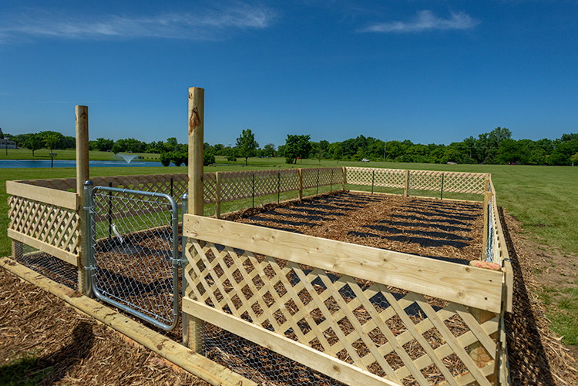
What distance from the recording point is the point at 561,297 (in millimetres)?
4090

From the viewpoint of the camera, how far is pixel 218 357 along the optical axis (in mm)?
2553

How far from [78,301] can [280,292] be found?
217cm

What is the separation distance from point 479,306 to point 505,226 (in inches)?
328

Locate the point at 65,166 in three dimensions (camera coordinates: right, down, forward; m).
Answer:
(-24.79, -2.99, 34.66)

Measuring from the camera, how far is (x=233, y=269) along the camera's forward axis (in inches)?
90.7

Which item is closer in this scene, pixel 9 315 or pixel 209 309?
pixel 209 309

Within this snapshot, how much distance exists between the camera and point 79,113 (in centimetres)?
337

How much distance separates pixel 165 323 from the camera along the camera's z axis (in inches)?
120

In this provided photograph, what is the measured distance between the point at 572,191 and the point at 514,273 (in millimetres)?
16716

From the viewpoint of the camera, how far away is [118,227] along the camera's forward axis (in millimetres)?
6582

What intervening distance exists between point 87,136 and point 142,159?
67.2 m

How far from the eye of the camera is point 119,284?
3846mm

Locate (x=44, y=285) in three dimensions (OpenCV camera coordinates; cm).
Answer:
(-280, 106, 358)

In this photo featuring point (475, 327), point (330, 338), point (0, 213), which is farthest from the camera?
point (0, 213)

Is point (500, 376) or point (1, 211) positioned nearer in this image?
point (500, 376)

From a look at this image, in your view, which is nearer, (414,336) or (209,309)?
(414,336)

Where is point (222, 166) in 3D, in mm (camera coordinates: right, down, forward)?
(-9983, -4039, 46875)

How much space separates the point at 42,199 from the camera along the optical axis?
360cm

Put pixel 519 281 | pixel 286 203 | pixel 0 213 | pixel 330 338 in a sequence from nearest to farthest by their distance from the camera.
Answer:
1. pixel 330 338
2. pixel 519 281
3. pixel 0 213
4. pixel 286 203

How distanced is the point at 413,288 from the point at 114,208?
5467mm

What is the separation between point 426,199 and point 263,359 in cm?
1180

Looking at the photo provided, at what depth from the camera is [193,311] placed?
8.14 feet
